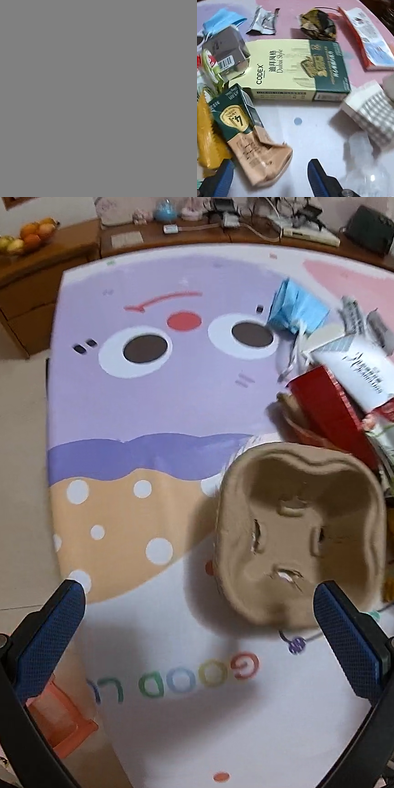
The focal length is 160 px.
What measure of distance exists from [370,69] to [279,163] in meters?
0.218

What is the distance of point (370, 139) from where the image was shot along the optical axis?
19.7cm

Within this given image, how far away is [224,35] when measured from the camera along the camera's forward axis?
8.50 inches

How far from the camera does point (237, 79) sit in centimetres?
18.7

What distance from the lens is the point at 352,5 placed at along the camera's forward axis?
39.5 centimetres

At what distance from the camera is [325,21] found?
236 millimetres

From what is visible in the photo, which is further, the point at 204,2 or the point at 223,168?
the point at 204,2

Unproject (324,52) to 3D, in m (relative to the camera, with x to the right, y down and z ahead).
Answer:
(0.042, -0.067, 0.222)

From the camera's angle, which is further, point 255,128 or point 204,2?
point 204,2

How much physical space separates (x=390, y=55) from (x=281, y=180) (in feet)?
0.963

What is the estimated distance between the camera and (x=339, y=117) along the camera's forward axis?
0.687 ft

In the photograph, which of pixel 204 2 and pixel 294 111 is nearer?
pixel 294 111

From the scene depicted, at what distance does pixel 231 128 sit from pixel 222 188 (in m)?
0.083

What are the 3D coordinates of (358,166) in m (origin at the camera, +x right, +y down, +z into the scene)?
(0.082, 0.082, 0.178)

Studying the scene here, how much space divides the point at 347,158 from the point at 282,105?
0.355 feet

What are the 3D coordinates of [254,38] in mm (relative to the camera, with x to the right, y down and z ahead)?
(-70, -111, 271)

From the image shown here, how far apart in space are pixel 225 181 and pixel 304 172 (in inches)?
4.36

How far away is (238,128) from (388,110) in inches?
7.10

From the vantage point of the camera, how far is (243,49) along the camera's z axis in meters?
0.195

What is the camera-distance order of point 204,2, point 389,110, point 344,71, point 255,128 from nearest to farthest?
point 255,128
point 389,110
point 344,71
point 204,2

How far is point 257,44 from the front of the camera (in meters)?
0.222

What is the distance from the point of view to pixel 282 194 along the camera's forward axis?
0.506 ft

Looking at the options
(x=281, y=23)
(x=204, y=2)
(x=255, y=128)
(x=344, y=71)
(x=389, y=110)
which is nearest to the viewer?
(x=255, y=128)
